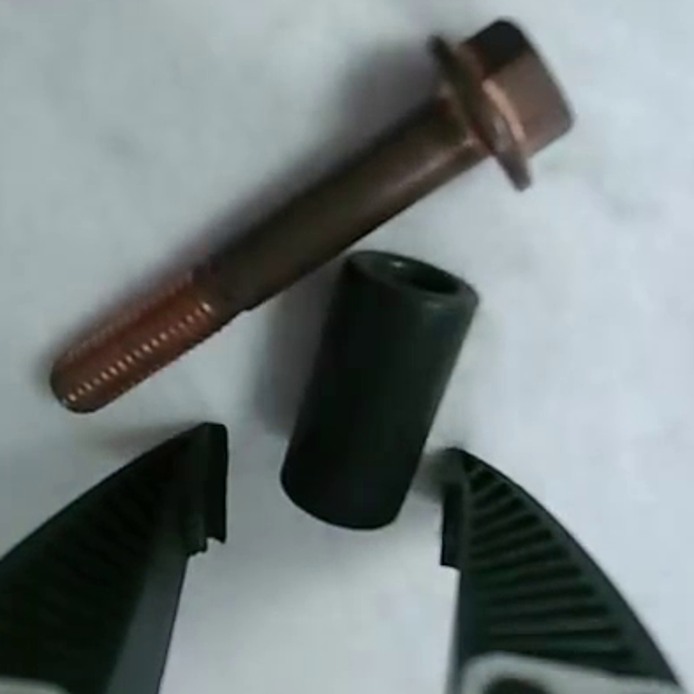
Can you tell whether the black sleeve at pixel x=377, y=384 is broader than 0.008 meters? Yes.
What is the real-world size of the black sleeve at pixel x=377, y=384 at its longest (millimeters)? 44
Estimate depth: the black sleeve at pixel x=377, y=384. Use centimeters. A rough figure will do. 12
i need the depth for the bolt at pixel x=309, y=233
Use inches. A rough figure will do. 4
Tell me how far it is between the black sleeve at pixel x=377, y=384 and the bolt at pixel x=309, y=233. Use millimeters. 24
